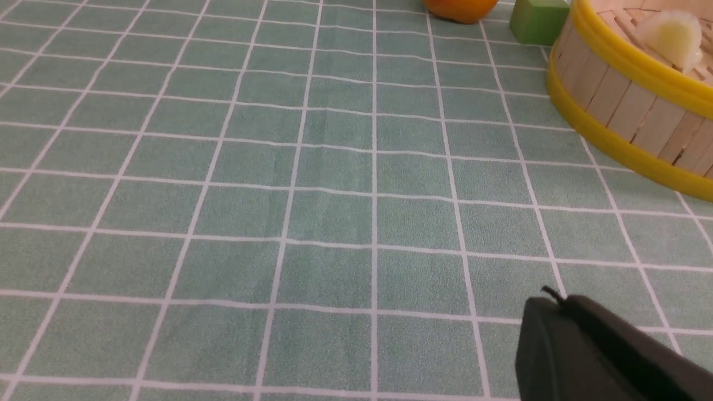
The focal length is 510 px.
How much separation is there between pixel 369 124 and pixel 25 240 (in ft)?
0.68

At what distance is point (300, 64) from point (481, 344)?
25.3 centimetres

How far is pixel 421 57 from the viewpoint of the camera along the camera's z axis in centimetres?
41.5

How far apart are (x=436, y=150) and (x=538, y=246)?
0.297 ft

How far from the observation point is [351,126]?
0.34 meters

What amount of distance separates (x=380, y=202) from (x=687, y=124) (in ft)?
0.60

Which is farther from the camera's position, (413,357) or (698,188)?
(698,188)

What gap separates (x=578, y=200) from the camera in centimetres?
30.8

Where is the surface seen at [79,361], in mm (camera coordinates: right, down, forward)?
(-113, 66, 209)

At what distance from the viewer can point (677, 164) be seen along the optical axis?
311 mm

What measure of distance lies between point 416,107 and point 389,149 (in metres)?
0.05

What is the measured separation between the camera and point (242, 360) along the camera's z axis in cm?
21.5

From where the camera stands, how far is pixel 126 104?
0.34m

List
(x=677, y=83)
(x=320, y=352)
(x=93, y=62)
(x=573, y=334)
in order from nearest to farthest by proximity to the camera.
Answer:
1. (x=573, y=334)
2. (x=320, y=352)
3. (x=677, y=83)
4. (x=93, y=62)

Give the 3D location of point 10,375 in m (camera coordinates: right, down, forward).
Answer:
(-0.137, 0.069, 0.202)

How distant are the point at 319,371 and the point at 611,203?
20.6 centimetres

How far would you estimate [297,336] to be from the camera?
0.740ft

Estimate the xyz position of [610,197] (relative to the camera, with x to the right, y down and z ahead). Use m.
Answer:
(0.155, -0.002, 0.312)

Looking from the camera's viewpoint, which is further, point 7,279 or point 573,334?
point 7,279

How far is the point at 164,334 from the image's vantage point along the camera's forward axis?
22.1 centimetres

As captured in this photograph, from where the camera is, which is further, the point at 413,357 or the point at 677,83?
the point at 677,83

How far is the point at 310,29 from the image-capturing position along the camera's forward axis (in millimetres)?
432

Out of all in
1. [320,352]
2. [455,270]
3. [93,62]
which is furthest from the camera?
[93,62]
